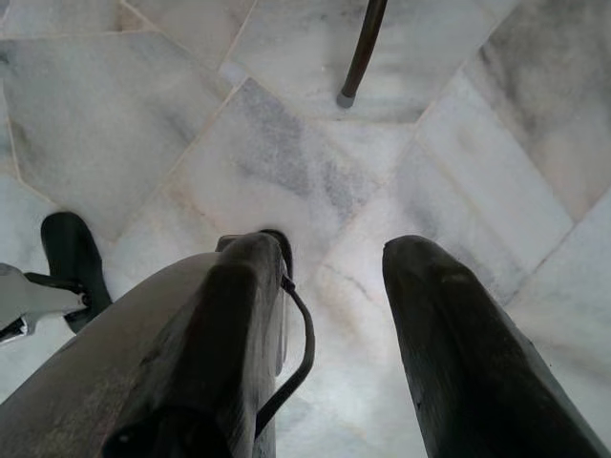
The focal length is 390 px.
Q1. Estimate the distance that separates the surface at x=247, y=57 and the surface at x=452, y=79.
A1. Roughly 32.4 centimetres

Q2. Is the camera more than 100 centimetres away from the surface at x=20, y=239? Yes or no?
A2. No

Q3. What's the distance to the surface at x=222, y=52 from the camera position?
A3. Roughly 59.1 centimetres

